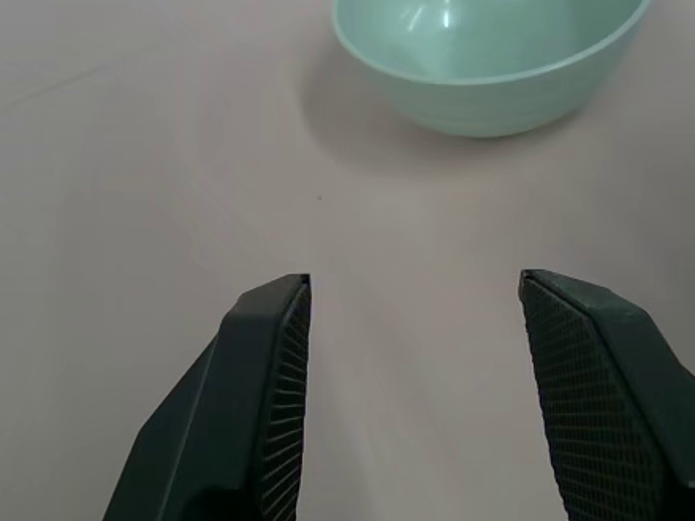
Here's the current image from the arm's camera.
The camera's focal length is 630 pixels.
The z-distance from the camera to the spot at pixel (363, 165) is 286 millimeters.
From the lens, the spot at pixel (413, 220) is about 261 millimeters away.
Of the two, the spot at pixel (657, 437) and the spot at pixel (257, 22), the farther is the spot at pixel (257, 22).
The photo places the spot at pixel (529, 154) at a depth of 267 millimeters.
